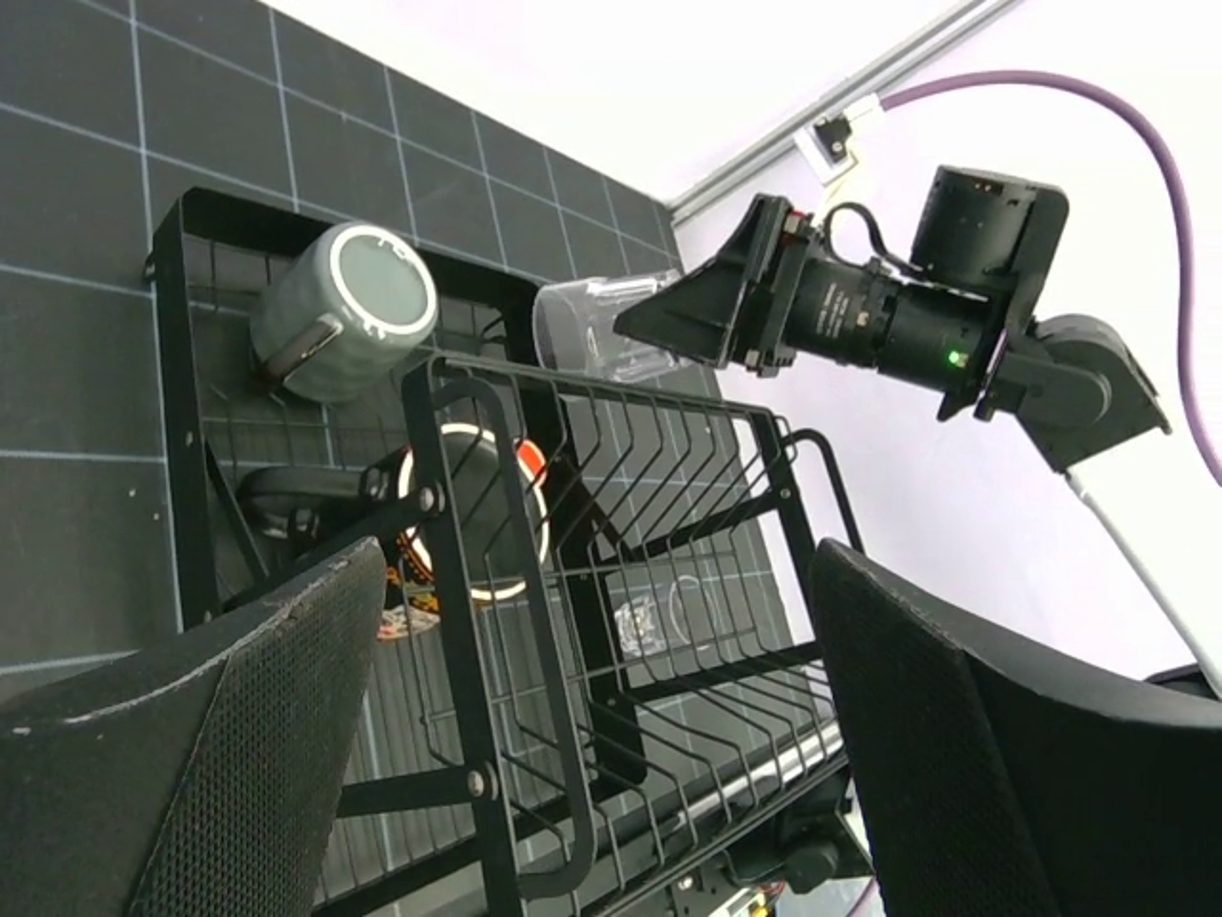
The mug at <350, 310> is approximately 79 mm in width.
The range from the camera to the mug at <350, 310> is 423 mm.
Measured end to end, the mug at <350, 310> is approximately 118 mm.
